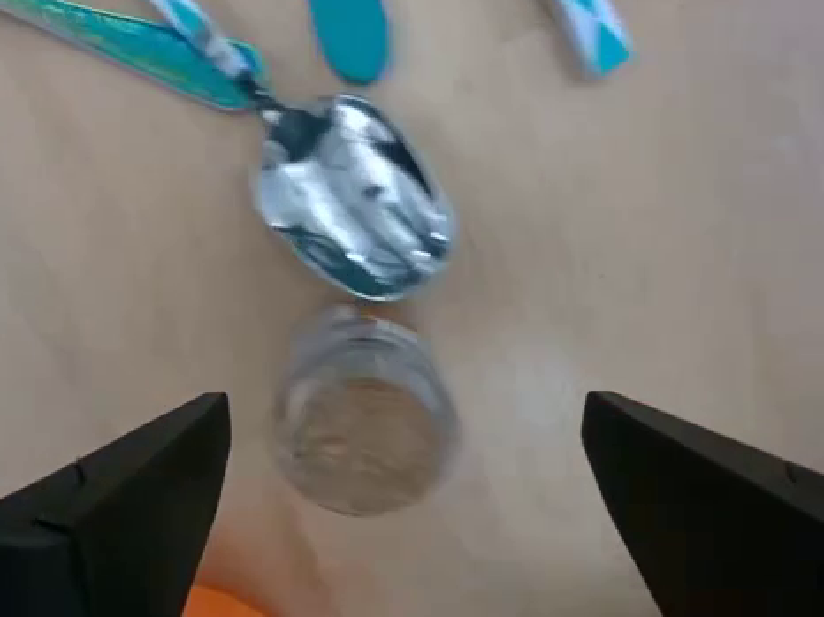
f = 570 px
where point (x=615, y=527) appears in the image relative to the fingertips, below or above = below
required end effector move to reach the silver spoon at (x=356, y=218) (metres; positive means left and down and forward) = 0.009, -0.030, 0.039
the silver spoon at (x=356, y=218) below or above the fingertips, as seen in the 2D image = above
